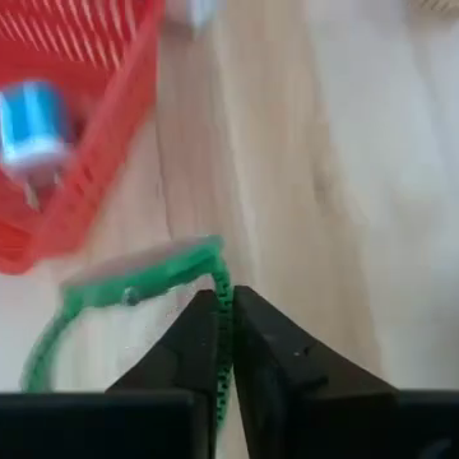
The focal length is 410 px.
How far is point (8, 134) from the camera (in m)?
0.167
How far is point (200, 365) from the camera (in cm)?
6.5
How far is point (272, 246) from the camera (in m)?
0.174
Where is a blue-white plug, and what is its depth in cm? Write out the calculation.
Position in the image: (28, 125)
Edges: (30, 80), (39, 206)
Apparent span = sqrt((39 - 30)^2 + (206 - 80)^2) = 126 px
True span: about 5.4 cm
Distance = focal length * true span / apparent span = 410 * 5.4 / 126 = 17.6 cm
